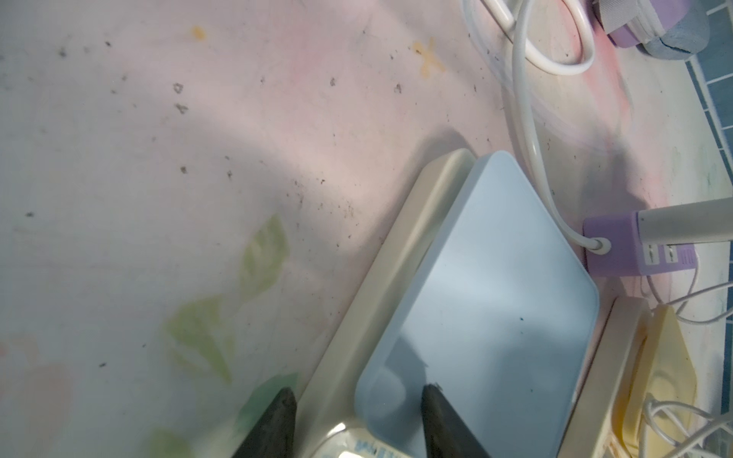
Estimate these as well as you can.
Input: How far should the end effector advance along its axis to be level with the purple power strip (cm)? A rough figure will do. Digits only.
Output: 11
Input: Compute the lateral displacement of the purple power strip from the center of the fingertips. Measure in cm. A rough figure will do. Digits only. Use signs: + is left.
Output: -21
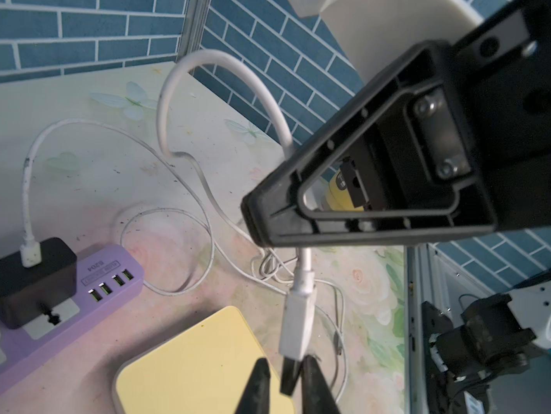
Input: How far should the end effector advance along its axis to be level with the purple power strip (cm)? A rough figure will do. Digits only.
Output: 7
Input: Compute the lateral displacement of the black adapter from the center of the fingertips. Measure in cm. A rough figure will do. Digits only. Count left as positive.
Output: 18
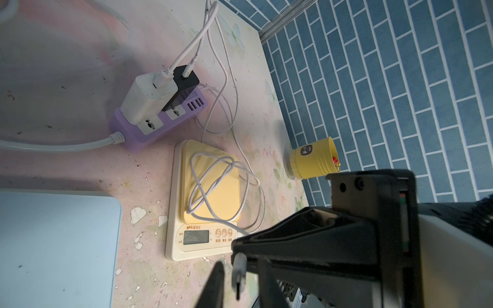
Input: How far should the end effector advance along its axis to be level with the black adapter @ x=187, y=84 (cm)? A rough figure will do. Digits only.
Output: 19
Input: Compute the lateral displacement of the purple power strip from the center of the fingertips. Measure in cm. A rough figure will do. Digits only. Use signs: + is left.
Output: 8
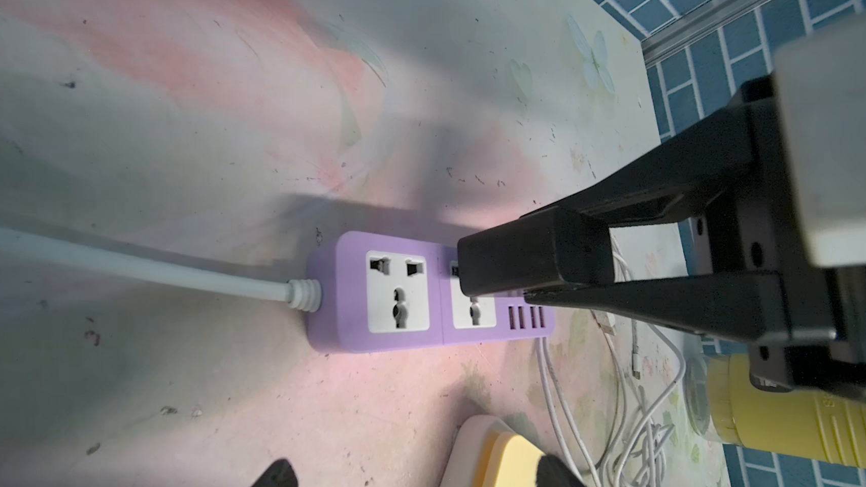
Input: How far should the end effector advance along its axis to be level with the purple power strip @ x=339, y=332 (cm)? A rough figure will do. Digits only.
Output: 5
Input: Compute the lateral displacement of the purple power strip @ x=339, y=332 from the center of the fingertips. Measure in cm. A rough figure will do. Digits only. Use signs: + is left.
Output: 3
